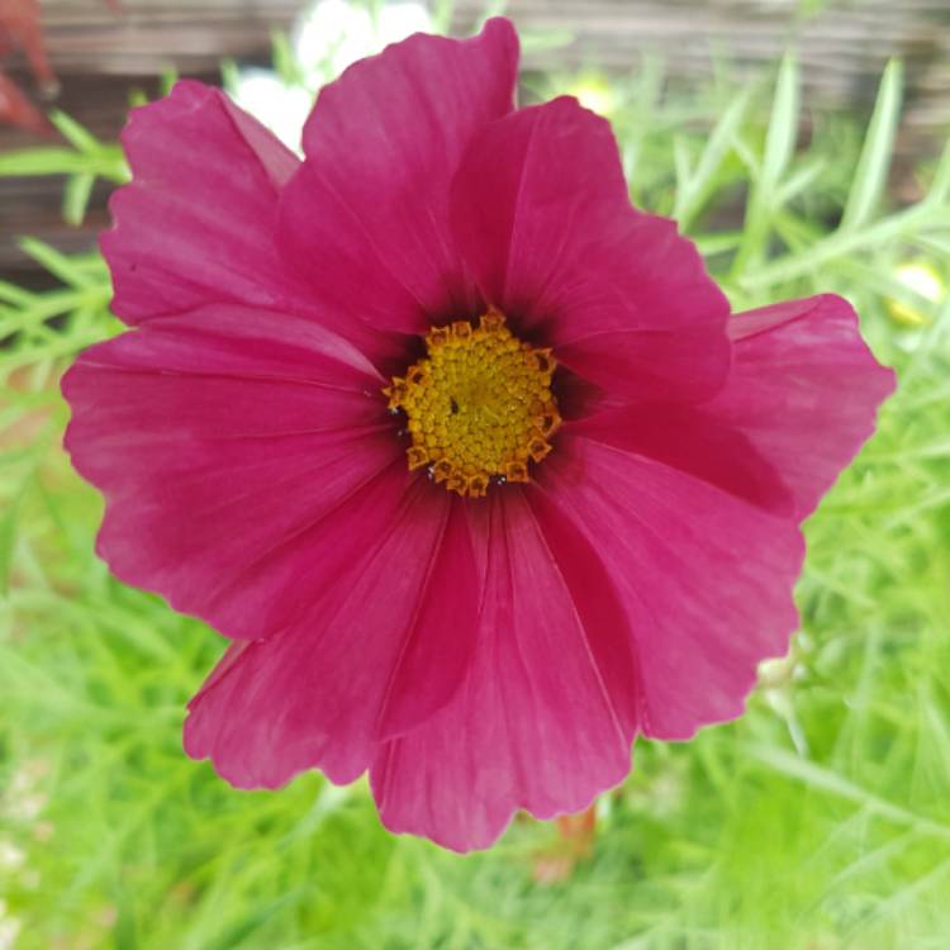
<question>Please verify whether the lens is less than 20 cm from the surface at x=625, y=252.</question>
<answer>yes</answer>
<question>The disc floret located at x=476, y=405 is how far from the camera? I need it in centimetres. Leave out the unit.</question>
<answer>14.1</answer>
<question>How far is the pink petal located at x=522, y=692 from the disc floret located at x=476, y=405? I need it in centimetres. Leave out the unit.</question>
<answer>2.7</answer>
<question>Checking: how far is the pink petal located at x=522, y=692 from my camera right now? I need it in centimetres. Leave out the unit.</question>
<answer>13.6</answer>
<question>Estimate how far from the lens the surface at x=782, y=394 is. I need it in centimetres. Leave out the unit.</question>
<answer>12.5</answer>
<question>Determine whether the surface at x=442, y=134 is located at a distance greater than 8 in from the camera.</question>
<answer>no</answer>
